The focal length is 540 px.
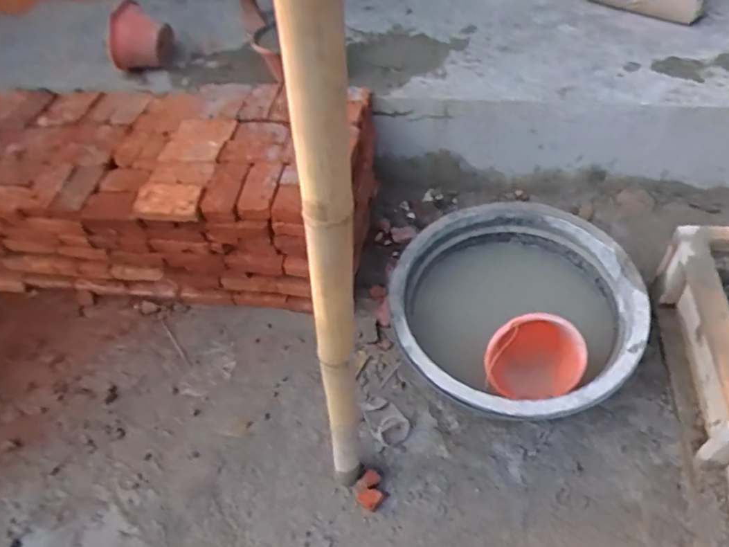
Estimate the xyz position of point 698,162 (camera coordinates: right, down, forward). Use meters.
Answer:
(1.258, -0.418, 1.962)

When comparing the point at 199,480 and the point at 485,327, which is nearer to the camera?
the point at 199,480

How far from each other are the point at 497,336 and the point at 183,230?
41.21 inches

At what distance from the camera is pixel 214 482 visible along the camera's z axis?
1.595 m

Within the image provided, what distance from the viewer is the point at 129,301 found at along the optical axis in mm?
2040

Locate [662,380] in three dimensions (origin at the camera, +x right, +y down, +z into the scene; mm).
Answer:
(904, 325, 1590)

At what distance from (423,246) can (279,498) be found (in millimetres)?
874

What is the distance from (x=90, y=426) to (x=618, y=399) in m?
1.636

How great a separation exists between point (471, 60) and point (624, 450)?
5.117 ft

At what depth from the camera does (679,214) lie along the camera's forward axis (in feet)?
6.766

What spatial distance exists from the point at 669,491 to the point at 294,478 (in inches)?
40.31

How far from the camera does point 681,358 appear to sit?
1562mm

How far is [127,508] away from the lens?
5.091 feet

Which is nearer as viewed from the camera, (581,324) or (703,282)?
(703,282)

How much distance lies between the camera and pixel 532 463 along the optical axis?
4.883 ft

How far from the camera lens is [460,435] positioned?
159.5cm

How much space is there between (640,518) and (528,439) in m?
0.333

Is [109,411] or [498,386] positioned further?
[109,411]

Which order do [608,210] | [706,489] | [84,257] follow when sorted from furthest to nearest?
[608,210] > [84,257] > [706,489]

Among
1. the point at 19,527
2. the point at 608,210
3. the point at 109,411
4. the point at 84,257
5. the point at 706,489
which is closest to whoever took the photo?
the point at 706,489

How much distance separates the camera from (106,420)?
172.6 centimetres

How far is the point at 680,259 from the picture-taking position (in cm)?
149.2

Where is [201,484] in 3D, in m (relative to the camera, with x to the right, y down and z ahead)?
(-0.473, 0.613, 1.594)
